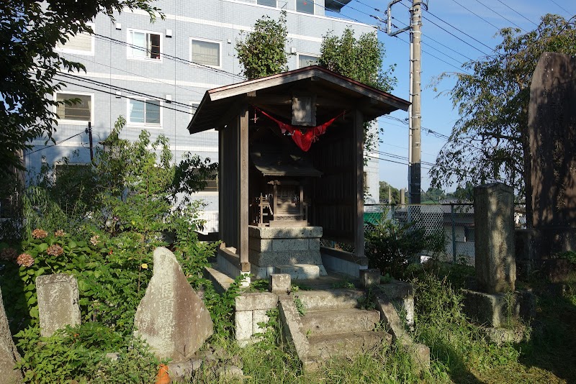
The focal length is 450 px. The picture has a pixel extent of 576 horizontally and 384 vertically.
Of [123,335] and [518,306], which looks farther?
[518,306]

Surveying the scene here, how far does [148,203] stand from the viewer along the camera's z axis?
7.15 meters

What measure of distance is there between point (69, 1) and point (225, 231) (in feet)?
18.2

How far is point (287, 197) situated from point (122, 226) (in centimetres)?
358

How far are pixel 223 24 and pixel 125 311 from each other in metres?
20.0

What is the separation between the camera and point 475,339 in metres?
7.02

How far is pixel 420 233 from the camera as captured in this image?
10023 mm

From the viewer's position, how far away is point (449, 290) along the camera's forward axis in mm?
7488

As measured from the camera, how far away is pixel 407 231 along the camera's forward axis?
415 inches

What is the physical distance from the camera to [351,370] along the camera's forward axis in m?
5.59

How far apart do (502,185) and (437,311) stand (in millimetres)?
2335

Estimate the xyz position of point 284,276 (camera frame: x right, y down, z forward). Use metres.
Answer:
(-0.06, 1.30, 6.88)

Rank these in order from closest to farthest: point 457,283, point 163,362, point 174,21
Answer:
point 163,362, point 457,283, point 174,21

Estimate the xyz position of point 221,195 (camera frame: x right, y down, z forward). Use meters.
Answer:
(-1.62, 0.08, 10.91)

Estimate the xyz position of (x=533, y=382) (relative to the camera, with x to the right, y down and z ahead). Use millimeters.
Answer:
(3269, 2542, 5949)

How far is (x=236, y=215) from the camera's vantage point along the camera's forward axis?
8945mm

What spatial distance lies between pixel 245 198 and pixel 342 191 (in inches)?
97.3

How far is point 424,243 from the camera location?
9.88 metres

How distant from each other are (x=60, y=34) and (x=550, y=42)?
484 inches

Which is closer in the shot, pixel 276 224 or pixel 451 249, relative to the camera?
pixel 276 224

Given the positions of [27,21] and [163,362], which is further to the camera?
[27,21]

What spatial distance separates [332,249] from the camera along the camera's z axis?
10.0 m

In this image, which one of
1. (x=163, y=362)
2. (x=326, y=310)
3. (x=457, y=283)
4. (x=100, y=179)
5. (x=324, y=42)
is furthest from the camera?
(x=324, y=42)
